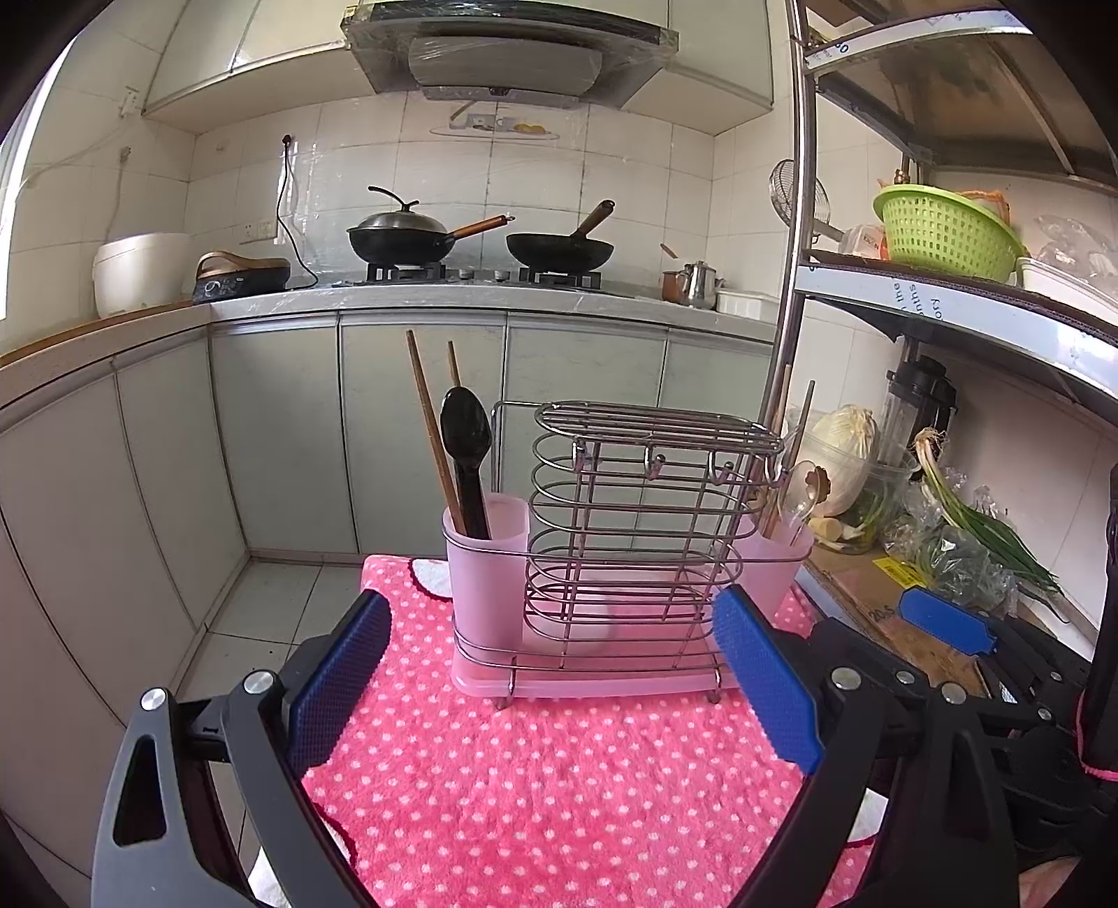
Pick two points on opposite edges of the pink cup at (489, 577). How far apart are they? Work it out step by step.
Physical span ~ 5.1 cm
Edges: (451, 577), (525, 577)
Span in the image = 525 - 451 = 74 px
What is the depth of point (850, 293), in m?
0.417
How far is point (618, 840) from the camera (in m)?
0.214
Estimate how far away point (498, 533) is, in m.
0.307
